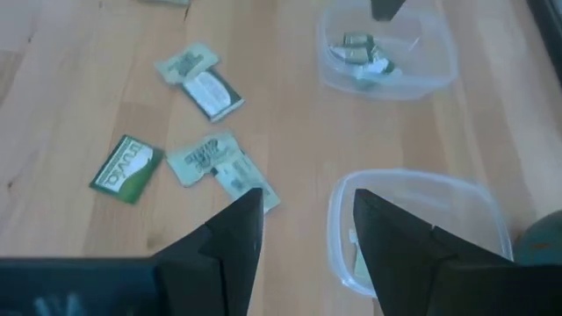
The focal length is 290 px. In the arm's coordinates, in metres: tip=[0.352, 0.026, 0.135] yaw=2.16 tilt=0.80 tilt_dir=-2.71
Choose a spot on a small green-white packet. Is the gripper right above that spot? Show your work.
Small green-white packet: at (133, 161)
Spot straight below the gripper: (267, 250)
Gap right in the picture ≈ -0.119 m
Gap up in the picture ≈ 0.071 m
Picture right, in the arm's axes = (cos(yaw), sin(yaw)) = (cos(2.16), sin(2.16)) = (-0.556, 0.831)
Picture up, in the arm's axes = (-sin(yaw), cos(yaw)) = (-0.831, -0.556)
Move = gap right * picture right + gap up * picture up = -0.119 * (-0.556, 0.831) + 0.071 * (-0.831, -0.556) = (0.007, -0.138) m
Goal = tip + move = (0.352, 0.026) + (0.007, -0.138) = (0.359, -0.112) m
Length of the move = sqrt(0.007^2 + (-0.138)^2) = 0.138 m
Lined up (within 0.02 m)? 0.138 >= 0.02, so no
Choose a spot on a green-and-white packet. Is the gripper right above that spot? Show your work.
Green-and-white packet: at (237, 174)
Spot straight below the gripper: (267, 250)
Gap right in the picture ≈ -0.030 m
Gap up in the picture ≈ 0.065 m
Picture right, in the arm's axes = (cos(yaw), sin(yaw)) = (cos(2.16), sin(2.16)) = (-0.556, 0.831)
Picture up, in the arm's axes = (-sin(yaw), cos(yaw)) = (-0.831, -0.556)
Move = gap right * picture right + gap up * picture up = -0.030 * (-0.556, 0.831) + 0.065 * (-0.831, -0.556) = (-0.037, -0.061) m
Goal = tip + move = (0.352, 0.026) + (-0.037, -0.061) = (0.315, -0.035) m
Length of the move = sqrt((-0.037)^2 + (-0.061)^2) = 0.071 m
Lined up (within 0.02 m)? 0.071 >= 0.02, so no
